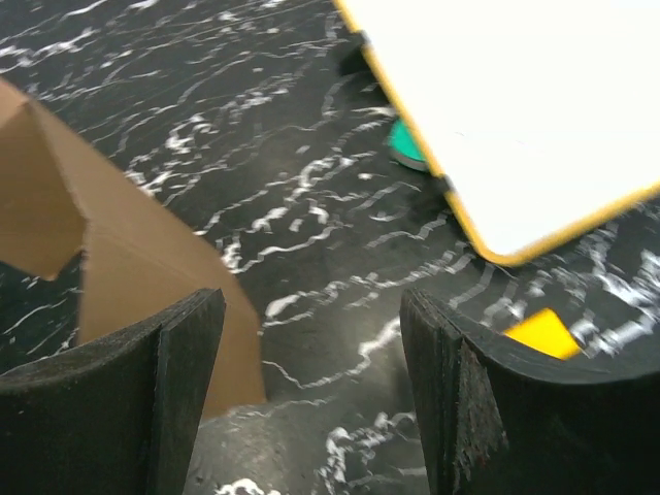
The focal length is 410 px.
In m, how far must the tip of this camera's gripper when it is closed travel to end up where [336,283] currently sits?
0.151

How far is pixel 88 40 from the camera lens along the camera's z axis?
424mm

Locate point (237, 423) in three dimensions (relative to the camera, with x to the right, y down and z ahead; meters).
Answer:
(-0.064, 0.117, 0.276)

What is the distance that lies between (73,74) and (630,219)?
0.517m

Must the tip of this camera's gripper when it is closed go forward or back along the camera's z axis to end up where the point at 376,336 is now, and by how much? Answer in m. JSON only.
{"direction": "forward", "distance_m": 0.134}

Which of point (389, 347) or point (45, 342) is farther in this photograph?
point (45, 342)

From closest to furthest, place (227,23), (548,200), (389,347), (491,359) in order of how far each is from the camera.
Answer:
(491,359) < (548,200) < (389,347) < (227,23)

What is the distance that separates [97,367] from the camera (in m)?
0.074

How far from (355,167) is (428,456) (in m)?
0.250

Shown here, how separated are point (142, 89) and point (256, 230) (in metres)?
0.198

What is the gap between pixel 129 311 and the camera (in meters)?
0.161

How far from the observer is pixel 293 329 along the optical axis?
29.2 centimetres

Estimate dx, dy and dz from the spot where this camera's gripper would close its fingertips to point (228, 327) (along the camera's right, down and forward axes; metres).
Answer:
(-0.054, 0.030, 0.098)

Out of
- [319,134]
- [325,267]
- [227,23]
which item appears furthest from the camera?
[227,23]

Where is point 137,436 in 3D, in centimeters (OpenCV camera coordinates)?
(-4.1, 3.9, 8.4)

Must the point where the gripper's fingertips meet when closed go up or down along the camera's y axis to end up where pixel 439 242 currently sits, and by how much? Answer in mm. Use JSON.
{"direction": "up", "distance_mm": 23}

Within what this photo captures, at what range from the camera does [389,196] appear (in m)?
0.318

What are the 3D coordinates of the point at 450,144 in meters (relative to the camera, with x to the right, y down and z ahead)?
(0.084, -0.075, 0.286)

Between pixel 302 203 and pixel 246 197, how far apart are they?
0.157 feet

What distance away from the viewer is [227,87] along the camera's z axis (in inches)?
14.84

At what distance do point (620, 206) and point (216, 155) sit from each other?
0.297 m

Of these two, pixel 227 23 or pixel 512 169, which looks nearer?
pixel 512 169

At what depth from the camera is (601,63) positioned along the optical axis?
0.233 m

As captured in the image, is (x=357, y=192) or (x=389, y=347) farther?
(x=357, y=192)

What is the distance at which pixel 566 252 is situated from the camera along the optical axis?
11.25 inches

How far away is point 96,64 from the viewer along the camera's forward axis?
1.345 feet

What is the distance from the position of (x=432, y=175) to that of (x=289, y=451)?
22.5 cm
